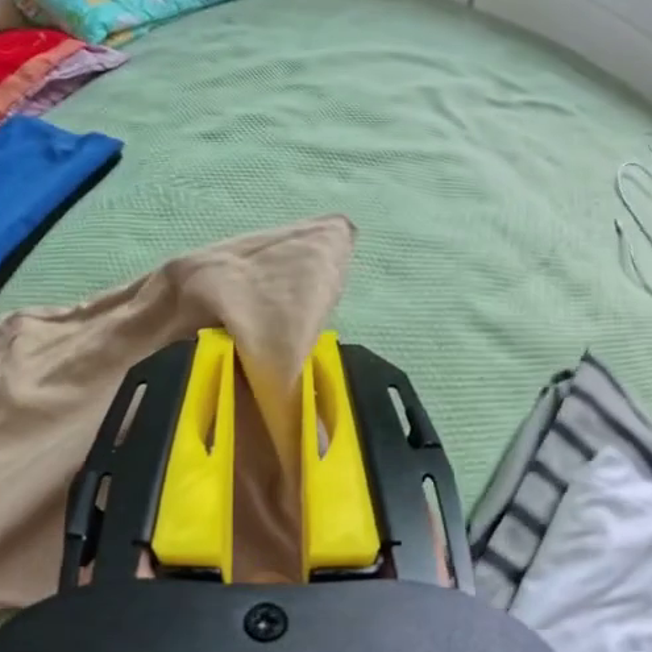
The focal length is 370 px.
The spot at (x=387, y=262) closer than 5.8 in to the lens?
no
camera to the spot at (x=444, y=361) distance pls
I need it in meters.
0.260 m
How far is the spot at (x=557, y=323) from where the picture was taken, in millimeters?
287 mm
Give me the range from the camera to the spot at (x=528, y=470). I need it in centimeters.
20.5 cm
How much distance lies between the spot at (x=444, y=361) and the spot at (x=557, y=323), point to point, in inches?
4.8 in
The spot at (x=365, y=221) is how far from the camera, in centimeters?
31.2 cm
